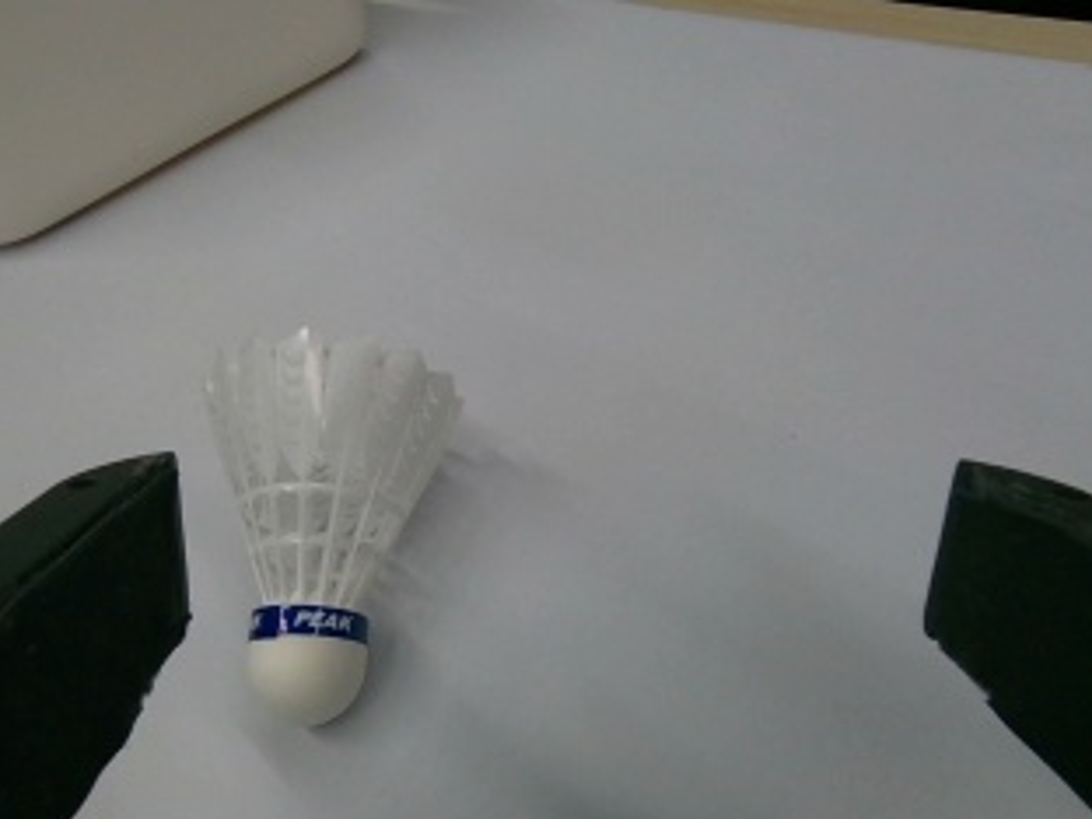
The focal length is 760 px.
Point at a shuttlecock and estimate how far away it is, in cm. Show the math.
Pixel: (323, 516)
Edges: (249, 636), (351, 342)
Size in the image = sqrt((351 - 249)^2 + (636 - 342)^2) = 311 px
Actual size ≈ 6.7 cm
Distance from the camera = focal length * actual size / size in the image = 760 * 6.7 / 311 = 16.4 cm
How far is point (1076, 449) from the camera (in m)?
0.180
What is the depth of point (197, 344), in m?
0.266
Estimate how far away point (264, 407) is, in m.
0.167
